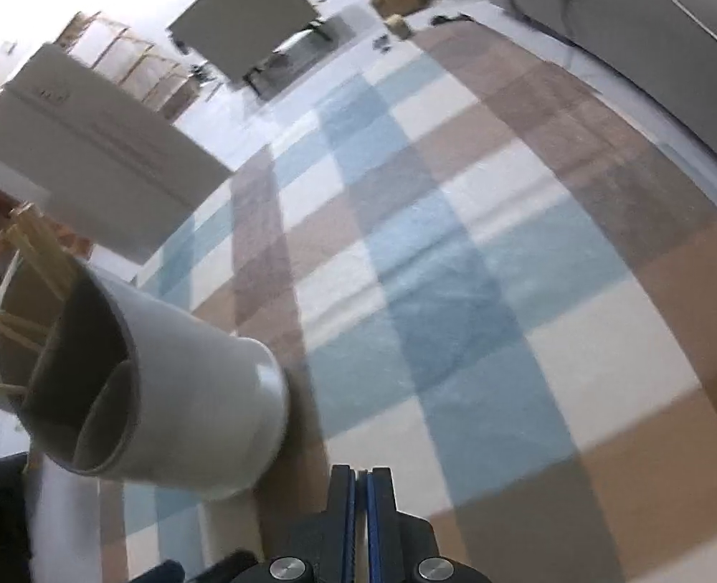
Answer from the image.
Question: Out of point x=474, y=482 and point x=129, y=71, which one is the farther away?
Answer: Point x=129, y=71.

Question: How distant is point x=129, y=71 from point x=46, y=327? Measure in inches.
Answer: About 103.3 inches.

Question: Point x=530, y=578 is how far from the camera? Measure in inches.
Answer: About 5.8 inches.

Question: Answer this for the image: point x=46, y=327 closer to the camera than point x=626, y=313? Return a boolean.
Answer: False

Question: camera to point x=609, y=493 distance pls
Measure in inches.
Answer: About 5.8 inches.

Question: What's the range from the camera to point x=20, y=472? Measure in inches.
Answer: About 5.0 inches.

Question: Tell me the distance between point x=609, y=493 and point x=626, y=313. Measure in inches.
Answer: About 3.3 inches.

